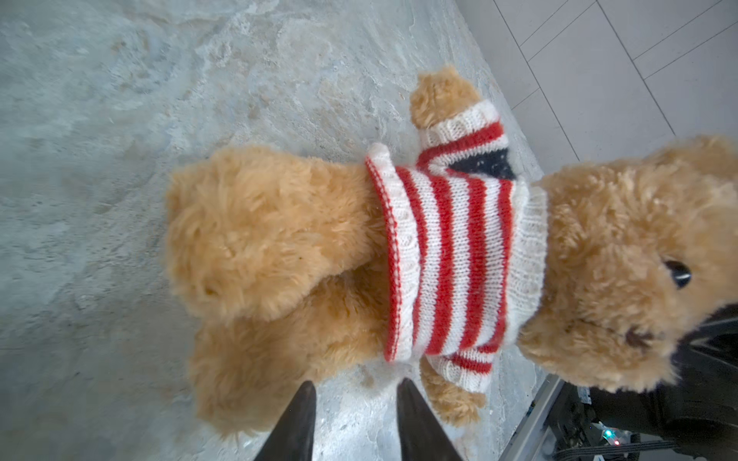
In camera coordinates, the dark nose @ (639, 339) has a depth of 0.110 m.
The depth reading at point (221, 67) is 0.235 m.
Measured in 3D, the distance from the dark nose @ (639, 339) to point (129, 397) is 0.253 m.
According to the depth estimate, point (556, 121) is 0.553 m from the camera.
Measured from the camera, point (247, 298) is 0.092 m away.
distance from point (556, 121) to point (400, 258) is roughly 0.654 m
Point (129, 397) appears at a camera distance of 0.144 m.
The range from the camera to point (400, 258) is 0.112 m.
